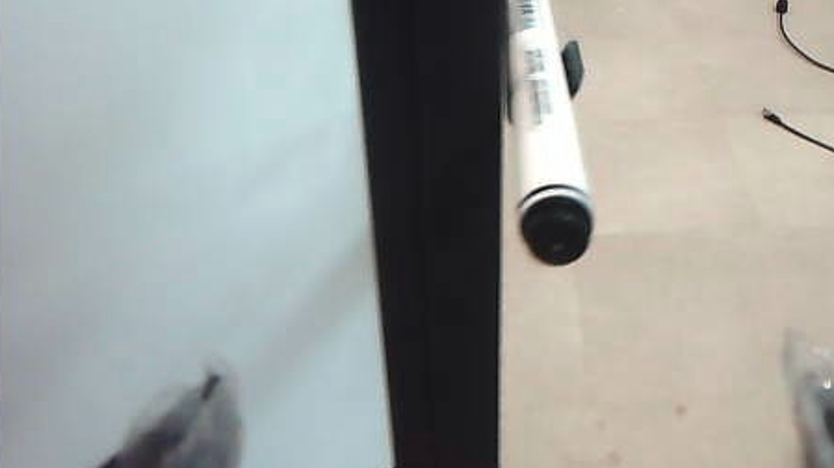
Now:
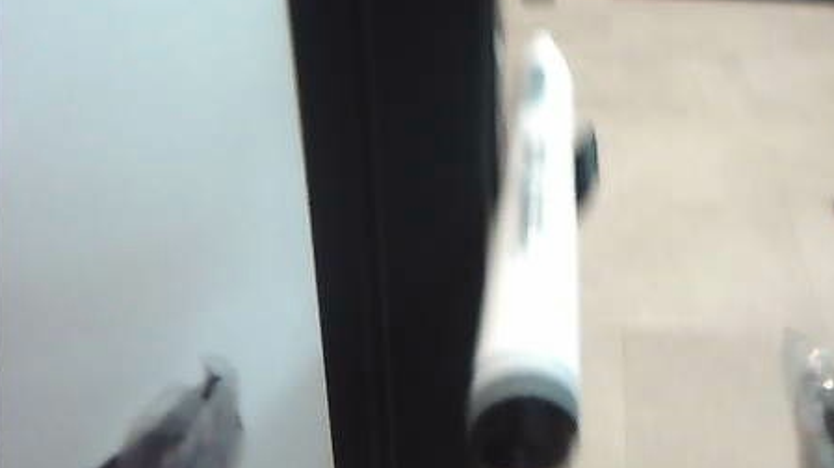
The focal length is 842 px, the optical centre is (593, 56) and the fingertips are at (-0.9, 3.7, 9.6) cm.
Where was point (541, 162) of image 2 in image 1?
[541, 66]
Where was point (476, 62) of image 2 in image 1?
out of view
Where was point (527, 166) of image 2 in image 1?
[530, 70]
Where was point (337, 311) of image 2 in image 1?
[384, 192]
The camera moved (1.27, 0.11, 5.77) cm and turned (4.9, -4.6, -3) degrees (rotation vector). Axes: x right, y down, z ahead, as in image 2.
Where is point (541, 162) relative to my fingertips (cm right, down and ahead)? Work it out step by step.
Same point in image 1: (541, 66)
Lens distortion: small
Corrected for the turn = (541, 66) rotated by (-4.9, 4.6, 3) degrees = (606, 137)
Shift in x = 606 − 541 = 65 px
Pixels from centre = 606 − 593 = 13 px
Depth = (focal length × move right − pixels from centre × move ahead) ÷ shift = (842 × 1.27 − 13 × 5.77) ÷ 65 = (1069.34 − 75.01) ÷ 65 = 994.33 ÷ 65 = 15.3 cm
Right of the camera = (x − centre x) × depth ÷ focal length = (541 − 593) × 15.3 ÷ 842 = -0.9 cm
Down from the camera = (y − centre y) × depth ÷ focal length = (162 − 56) × 15.3 ÷ 842 = 1.9 cm
From the fingertips = (right, down, depth) − fingertips = (-0.9, 1.9, 15.3) − (-0.9, 3.7, 9.6) = (0.0, -1.8, 5.7) cm
Between the fingers? no
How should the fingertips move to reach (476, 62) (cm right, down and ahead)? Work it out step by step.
Same point in image 1: out of view, so can't triangulate
Depth ≈ 14.1 cm
Right of the camera = (x − centre x) × depth ÷ focal length = (476 − 593) × 14.1 ÷ 842 = -2.0 cm
Down from the camera = (y − centre y) × depth ÷ focal length = (62 − 56) × 14.1 ÷ 842 = 0.1 cm
From the fingertips = (right, down, depth) − fingertips = (-2.0, 0.1, 14.1) − (-0.9, 3.7, 9.6) = (-1.1, -3.6, 4.5) cm
Between the fingers? no
